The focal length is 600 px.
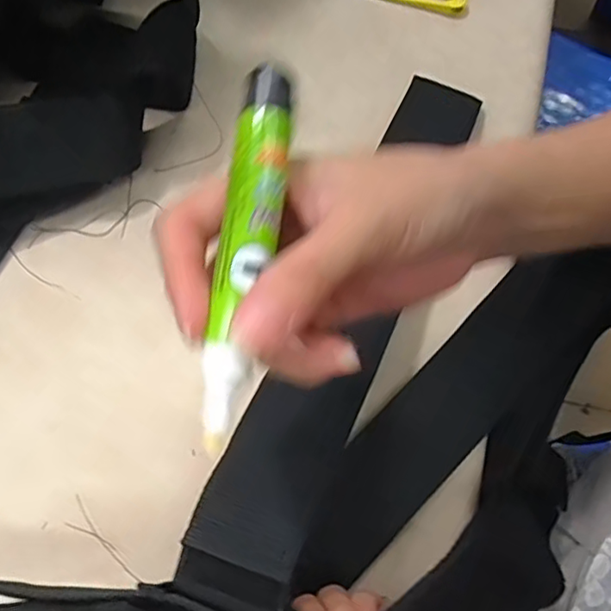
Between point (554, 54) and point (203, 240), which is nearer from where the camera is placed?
point (203, 240)

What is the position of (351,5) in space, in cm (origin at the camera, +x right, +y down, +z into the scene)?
(3.4, -22.7, 46.0)

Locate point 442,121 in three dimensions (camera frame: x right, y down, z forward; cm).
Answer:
(9.8, -13.2, 43.4)

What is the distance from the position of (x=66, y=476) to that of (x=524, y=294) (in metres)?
0.28

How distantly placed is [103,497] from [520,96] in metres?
0.38

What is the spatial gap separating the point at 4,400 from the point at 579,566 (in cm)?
37.5

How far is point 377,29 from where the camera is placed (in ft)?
1.49

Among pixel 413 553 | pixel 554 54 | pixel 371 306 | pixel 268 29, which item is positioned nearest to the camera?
pixel 371 306

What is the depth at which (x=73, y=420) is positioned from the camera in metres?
0.36

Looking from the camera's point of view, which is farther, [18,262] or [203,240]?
[18,262]

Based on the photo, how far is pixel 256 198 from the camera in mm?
176

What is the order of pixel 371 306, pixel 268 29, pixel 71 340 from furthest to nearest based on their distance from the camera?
pixel 268 29 → pixel 71 340 → pixel 371 306

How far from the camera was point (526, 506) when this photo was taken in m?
0.32

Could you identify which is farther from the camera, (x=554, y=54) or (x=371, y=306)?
(x=554, y=54)

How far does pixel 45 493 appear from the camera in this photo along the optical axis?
1.137 ft

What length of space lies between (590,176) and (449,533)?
20.2 centimetres

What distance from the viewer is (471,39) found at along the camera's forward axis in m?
0.45

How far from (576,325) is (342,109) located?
21.8cm

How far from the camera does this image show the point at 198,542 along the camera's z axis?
0.25m

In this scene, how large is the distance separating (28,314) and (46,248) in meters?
0.05

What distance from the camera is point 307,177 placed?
0.20m

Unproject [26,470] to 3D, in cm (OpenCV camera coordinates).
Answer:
(-16.7, 9.9, 35.1)

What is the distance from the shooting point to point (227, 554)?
0.25 m
